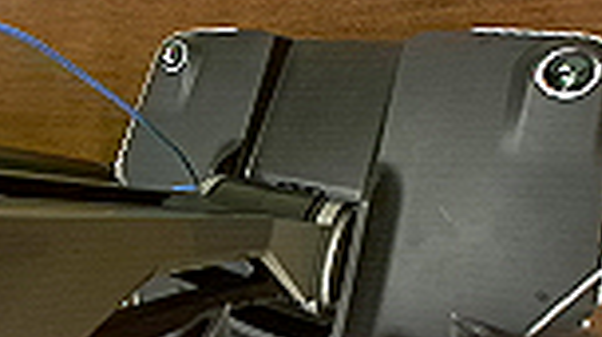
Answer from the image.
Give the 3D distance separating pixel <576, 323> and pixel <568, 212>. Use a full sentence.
Measured in 3D, the distance from pixel <576, 323> to pixel <568, 212> is 0.103 m.
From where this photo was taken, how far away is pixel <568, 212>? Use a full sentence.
The camera is separated from pixel <568, 212> by 0.358 m.
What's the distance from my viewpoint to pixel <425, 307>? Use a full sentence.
Measured from the camera, pixel <425, 307> is 0.373 m away.
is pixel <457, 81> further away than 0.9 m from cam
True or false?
false
